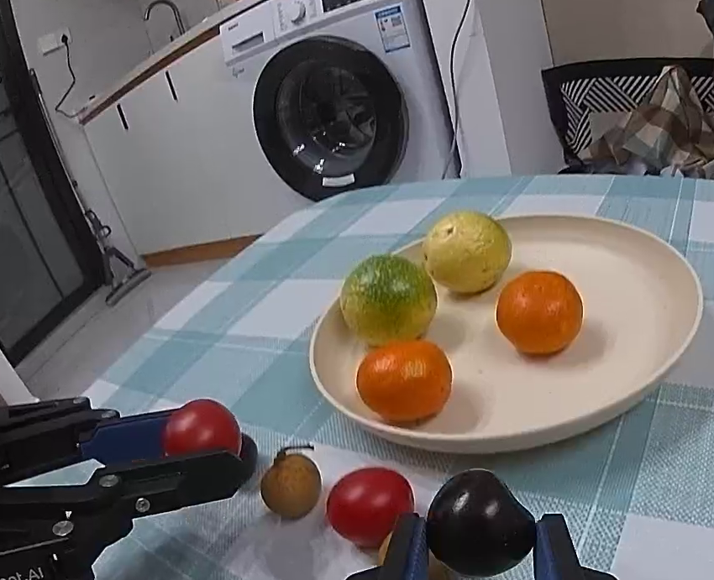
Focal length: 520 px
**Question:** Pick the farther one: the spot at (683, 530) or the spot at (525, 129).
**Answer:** spot at (525, 129)

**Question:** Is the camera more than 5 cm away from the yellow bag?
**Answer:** No yellow bag in this image.

